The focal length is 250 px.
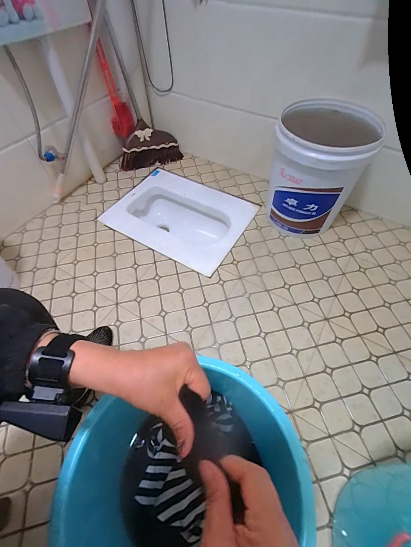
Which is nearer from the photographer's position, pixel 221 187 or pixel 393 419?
pixel 393 419

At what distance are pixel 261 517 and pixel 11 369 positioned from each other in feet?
0.824

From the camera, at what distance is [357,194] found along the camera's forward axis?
1019 millimetres

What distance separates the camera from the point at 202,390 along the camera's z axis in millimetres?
268

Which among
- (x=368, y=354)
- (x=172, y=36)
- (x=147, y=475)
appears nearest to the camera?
(x=147, y=475)

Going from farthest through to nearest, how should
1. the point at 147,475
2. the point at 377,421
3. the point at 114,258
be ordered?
the point at 114,258 > the point at 377,421 > the point at 147,475

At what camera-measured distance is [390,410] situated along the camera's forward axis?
0.654 meters

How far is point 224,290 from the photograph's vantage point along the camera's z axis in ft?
2.876

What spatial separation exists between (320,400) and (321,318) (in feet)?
0.797

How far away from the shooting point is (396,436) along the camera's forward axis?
2.035ft

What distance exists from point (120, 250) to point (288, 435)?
2.788ft

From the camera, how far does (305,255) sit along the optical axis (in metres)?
0.944

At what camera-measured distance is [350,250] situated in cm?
95.3

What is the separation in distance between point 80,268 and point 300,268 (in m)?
0.808

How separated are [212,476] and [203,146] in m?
1.508

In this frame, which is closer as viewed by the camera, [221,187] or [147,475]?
[147,475]

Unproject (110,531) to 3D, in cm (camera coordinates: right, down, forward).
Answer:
(-13.6, 37.1, 36.4)

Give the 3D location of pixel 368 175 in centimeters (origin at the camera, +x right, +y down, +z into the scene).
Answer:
(61.4, -36.8, 95.5)

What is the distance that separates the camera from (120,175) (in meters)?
1.322

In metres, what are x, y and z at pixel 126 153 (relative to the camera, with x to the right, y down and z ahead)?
(-0.397, -0.601, 1.270)

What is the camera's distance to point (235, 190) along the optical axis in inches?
46.82

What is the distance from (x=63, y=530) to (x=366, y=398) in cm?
70.1

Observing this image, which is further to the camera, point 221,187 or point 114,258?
point 221,187
